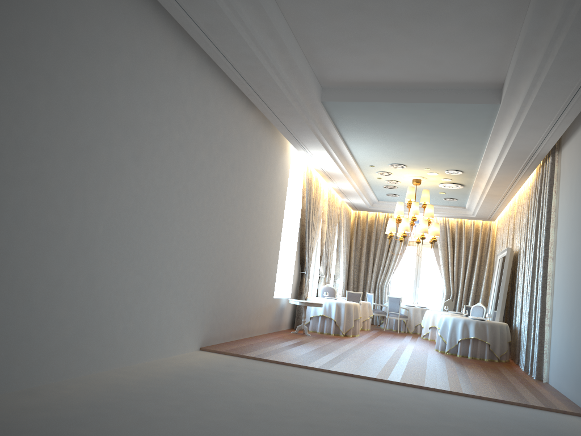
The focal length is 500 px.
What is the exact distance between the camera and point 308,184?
1269cm

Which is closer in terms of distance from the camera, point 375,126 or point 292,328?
point 375,126

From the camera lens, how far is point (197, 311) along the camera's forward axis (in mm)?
7606

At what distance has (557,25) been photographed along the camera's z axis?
5.18m

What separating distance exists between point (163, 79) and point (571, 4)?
4.48 m

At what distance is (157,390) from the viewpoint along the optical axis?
16.4 feet

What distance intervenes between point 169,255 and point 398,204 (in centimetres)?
798

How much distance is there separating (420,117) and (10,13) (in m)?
6.70

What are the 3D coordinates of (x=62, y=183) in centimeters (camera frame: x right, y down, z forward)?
(-213, -33, 469)

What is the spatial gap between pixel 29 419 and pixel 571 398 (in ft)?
22.8

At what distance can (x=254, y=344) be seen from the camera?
8873mm

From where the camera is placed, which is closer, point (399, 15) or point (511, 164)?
point (399, 15)

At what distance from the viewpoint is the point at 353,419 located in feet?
15.7

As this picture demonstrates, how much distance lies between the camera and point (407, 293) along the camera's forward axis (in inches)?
964

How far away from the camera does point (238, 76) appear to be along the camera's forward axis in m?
7.39

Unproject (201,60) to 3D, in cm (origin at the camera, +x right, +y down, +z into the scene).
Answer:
(-125, -221, 706)

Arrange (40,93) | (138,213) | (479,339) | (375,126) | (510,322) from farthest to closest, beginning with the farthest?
(510,322), (479,339), (375,126), (138,213), (40,93)

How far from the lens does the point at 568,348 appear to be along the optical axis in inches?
296

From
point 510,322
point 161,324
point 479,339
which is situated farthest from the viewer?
point 510,322

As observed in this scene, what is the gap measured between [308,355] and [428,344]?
18.3ft

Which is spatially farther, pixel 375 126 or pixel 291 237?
pixel 291 237

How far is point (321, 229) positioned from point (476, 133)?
6.43 m

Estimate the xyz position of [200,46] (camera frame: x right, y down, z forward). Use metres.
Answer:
(-1.26, -2.39, 6.99)
